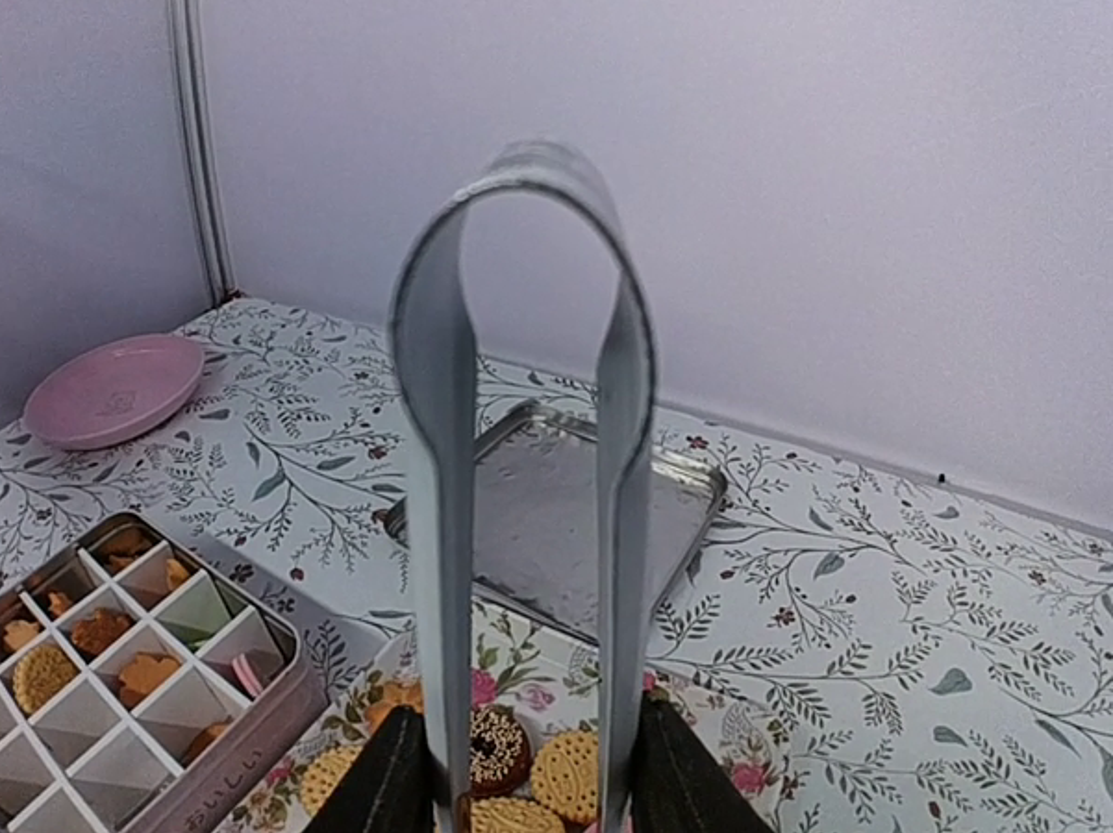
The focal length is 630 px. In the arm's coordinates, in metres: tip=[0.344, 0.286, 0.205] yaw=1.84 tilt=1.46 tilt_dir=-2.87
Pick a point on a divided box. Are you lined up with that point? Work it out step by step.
Divided box: at (115, 702)
Where the gripper would land if lowered straight down: below the image
Error right in the image ≈ -0.195 m
Error up in the image ≈ 0.072 m
Image right, in the arm's axes = (cos(yaw), sin(yaw)) = (cos(1.84), sin(1.84)) = (-0.266, 0.964)
Image up, in the arm's axes = (-sin(yaw), cos(yaw)) = (-0.964, -0.266)
Move = error right × image right + error up × image up = -0.195 × (-0.266, 0.964) + 0.072 × (-0.964, -0.266) = (-0.018, -0.207) m
Target = tip + move = (0.344, 0.286) + (-0.018, -0.207) = (0.326, 0.079) m
Distance to move = √((-0.018)² + (-0.207)²) = 0.208 m
Lined up (within 0.02 m)? 0.208 ≥ 0.02, so no
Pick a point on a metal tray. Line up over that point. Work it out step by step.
Metal tray: at (534, 458)
Where the gripper would land if lowered straight down: below the image
Error right in the image ≈ 0.005 m
Error up in the image ≈ 0.334 m
Image right, in the arm's axes = (cos(yaw), sin(yaw)) = (cos(1.84), sin(1.84)) = (-0.266, 0.964)
Image up, in the arm's axes = (-sin(yaw), cos(yaw)) = (-0.964, -0.266)
Move = error right × image right + error up × image up = 0.005 × (-0.266, 0.964) + 0.334 × (-0.964, -0.266) = (-0.323, -0.084) m
Target = tip + move = (0.344, 0.286) + (-0.323, -0.084) = (0.021, 0.202) m
Distance to move = √((-0.323)² + (-0.084)²) = 0.334 m
Lined up to begin with (within 0.02 m)? 0.334 ≥ 0.02, so no
